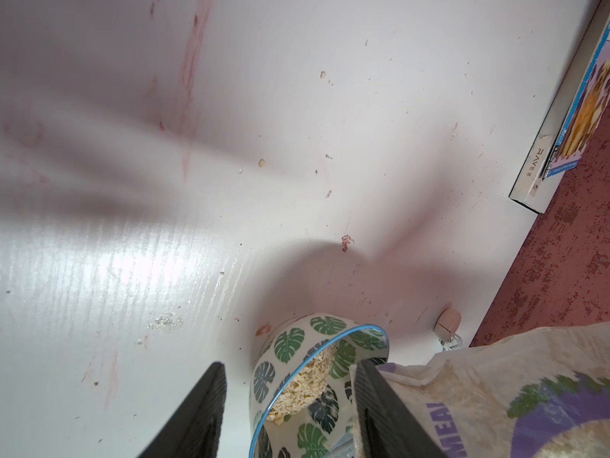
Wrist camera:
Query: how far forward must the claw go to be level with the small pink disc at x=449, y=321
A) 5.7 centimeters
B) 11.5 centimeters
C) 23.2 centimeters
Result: C
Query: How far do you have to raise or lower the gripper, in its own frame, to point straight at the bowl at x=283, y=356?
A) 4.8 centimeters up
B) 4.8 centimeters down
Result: B
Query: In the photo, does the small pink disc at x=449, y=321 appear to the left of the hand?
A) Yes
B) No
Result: B
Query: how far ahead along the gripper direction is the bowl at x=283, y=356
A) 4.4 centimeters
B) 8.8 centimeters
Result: A
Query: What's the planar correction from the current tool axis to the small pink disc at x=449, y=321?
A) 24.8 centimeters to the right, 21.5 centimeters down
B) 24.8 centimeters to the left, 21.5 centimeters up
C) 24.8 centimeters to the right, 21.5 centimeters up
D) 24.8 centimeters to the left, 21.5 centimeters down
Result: A
